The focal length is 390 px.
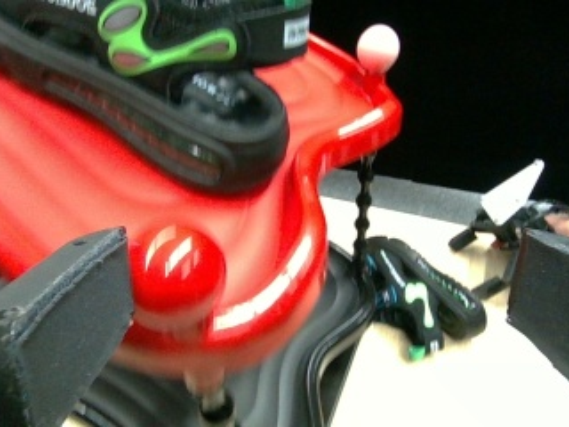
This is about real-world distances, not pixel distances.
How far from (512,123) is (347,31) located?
0.653m

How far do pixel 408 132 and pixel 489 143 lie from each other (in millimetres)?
292

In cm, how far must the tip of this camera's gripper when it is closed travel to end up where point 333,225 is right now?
55.5

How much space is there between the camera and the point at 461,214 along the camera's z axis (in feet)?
4.828

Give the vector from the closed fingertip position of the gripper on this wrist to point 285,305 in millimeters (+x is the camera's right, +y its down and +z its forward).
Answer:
(-10, 26, 30)

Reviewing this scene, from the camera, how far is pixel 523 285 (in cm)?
8.4

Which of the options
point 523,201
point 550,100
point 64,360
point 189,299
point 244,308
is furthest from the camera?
point 550,100

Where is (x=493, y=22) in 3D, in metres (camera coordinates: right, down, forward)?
(0.631, -0.578, 1.154)

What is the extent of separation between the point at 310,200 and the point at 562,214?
0.457m

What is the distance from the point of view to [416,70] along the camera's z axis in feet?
4.367

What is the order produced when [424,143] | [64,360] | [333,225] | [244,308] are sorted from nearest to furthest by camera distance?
[64,360], [244,308], [333,225], [424,143]

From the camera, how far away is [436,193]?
5.225 ft

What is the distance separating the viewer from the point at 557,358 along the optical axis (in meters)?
0.076

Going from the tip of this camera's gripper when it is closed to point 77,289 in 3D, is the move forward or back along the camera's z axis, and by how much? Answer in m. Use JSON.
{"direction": "back", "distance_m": 0.047}

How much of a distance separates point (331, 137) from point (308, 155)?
0.028 meters

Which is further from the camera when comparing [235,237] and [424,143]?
[424,143]

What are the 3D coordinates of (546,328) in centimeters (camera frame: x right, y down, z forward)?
(5.4, 2.4, 7.9)

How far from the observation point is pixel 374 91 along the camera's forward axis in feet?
0.978

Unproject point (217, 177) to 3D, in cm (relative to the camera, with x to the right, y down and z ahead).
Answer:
(-3.1, -1.7, 18.2)

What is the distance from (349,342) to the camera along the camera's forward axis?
0.374 m

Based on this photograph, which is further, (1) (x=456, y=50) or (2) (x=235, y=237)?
(1) (x=456, y=50)

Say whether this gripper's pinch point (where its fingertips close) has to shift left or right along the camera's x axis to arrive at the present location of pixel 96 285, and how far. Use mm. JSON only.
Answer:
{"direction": "left", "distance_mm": 46}

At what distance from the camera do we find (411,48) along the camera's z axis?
1.294m

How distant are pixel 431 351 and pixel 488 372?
7.4 cm

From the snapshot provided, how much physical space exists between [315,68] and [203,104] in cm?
15.9

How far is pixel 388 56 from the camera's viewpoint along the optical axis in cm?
28.1

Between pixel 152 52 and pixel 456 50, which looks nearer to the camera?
pixel 152 52
